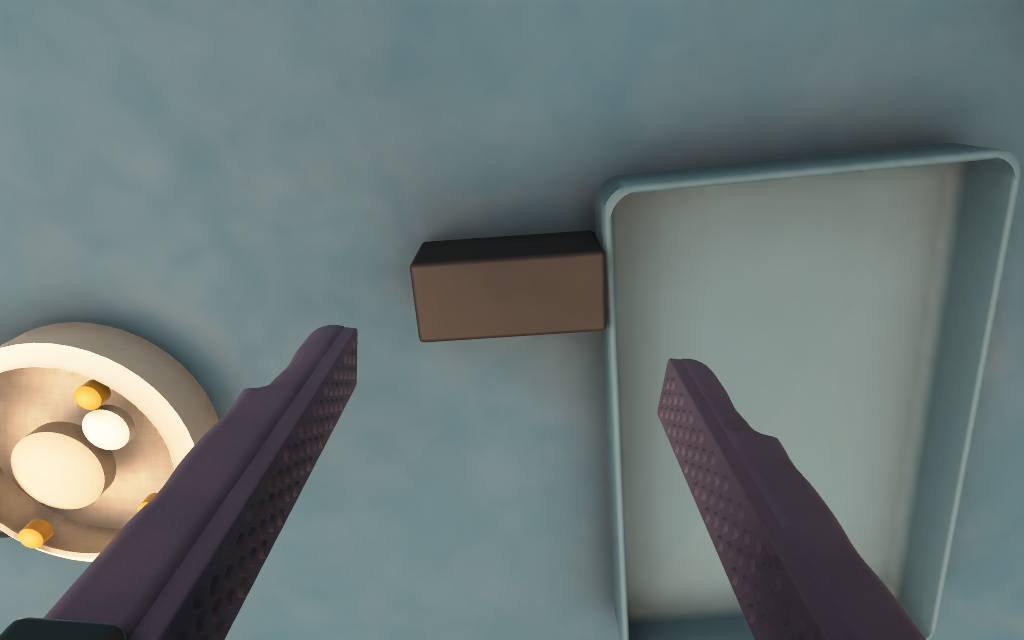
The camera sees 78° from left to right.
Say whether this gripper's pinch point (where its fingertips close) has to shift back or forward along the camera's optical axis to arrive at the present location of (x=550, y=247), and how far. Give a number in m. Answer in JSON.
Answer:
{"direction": "forward", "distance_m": 0.056}

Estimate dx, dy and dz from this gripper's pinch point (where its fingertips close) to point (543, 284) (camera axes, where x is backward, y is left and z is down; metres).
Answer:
(-0.051, -0.011, -0.026)

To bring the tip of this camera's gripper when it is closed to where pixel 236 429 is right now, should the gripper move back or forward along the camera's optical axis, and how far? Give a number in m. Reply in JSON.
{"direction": "back", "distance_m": 0.056}

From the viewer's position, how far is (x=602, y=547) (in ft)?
0.988

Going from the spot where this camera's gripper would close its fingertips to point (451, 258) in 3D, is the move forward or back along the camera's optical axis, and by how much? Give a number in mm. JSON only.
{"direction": "forward", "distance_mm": 52}

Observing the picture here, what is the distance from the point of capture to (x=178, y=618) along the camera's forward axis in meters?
0.076

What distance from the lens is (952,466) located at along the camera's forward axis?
0.839ft

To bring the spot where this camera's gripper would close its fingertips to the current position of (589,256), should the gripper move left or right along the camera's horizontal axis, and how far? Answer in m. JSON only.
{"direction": "right", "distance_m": 0.027}

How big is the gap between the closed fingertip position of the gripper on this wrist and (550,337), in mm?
97

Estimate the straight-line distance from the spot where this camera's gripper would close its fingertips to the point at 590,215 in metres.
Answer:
0.099

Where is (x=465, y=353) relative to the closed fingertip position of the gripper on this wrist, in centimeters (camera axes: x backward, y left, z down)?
(-9.8, 1.9, 0.0)

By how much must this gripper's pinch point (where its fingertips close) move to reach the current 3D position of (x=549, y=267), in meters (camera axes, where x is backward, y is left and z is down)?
(-0.049, -0.013, -0.032)

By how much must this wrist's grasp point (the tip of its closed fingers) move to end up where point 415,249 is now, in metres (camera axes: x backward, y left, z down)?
(-0.082, 0.038, -0.042)

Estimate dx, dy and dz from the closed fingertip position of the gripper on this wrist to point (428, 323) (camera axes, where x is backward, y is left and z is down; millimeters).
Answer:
(-56, 29, -12)

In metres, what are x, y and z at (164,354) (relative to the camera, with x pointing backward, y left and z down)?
(-0.263, 0.145, 0.014)

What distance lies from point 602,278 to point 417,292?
6.5cm

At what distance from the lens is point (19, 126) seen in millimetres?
233

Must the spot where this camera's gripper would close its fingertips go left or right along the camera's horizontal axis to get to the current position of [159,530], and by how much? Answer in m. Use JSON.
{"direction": "left", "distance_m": 0.048}

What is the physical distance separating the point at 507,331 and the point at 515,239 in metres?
0.037

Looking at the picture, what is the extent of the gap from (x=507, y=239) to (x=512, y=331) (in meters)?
0.038
